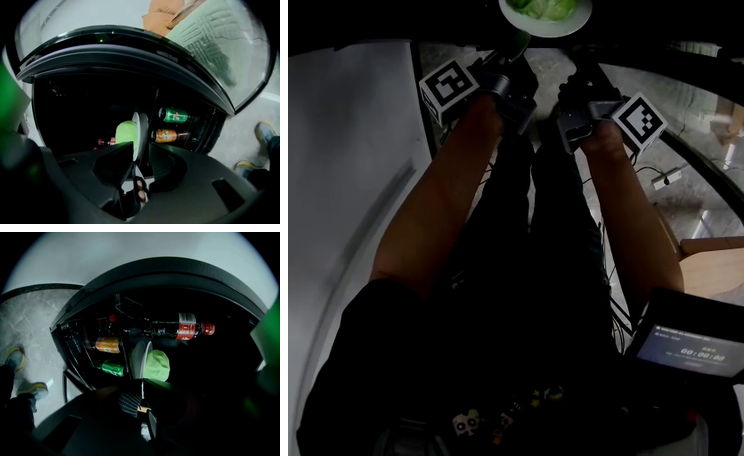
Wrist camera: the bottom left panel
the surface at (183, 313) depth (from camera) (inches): 4.2
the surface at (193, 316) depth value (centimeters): 10.2
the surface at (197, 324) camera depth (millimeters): 100
